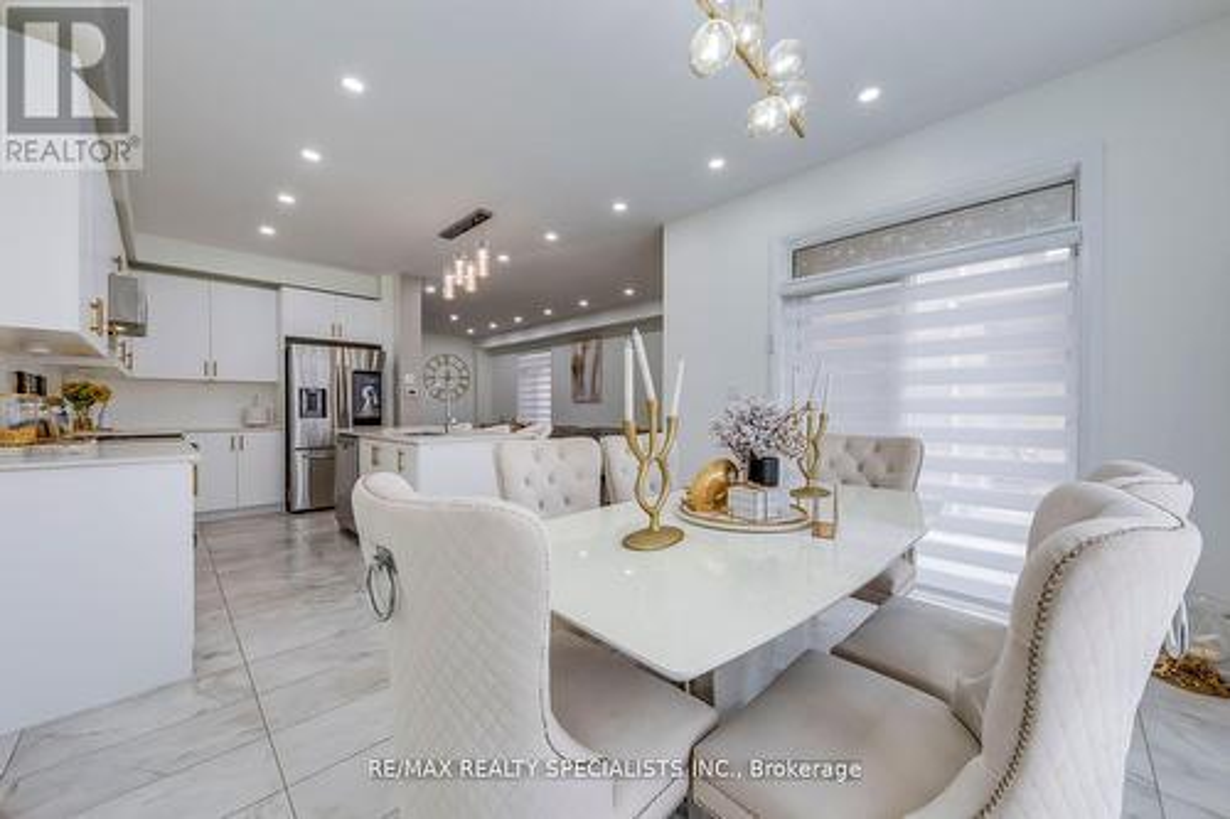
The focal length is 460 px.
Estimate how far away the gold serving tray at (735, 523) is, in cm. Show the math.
Endpoints: (678, 516), (808, 521)
Actual size ≈ 36.8 cm
Size in pixels = √((808 - 678)² + (521 - 516)²) = 130 px
Distance = focal length · actual size / size in pixels = 460 · 36.8 / 130 = 130.2 cm
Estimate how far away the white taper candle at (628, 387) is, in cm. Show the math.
Endpoints: (629, 341), (629, 424)
Actual size ≈ 21.4 cm
Size in pixels = 424 - 341 = 83 px
Distance = focal length · actual size / size in pixels = 460 · 21.4 / 83 = 118.6 cm
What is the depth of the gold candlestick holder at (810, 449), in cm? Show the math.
Endpoints: (810, 399), (809, 498)
Actual size ≈ 34.2 cm
Size in pixels = √((810 - 809)² + (498 - 399)²) = 99 px
Distance = focal length · actual size / size in pixels = 460 · 34.2 / 99 = 158.9 cm
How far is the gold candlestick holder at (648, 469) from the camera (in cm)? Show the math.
Endpoints: (652, 404), (646, 551)
Actual size ≈ 37.5 cm
Size in pixels = √((652 - 646)² + (551 - 404)²) = 147 px
Distance = focal length · actual size / size in pixels = 460 · 37.5 / 147 = 117.3 cm
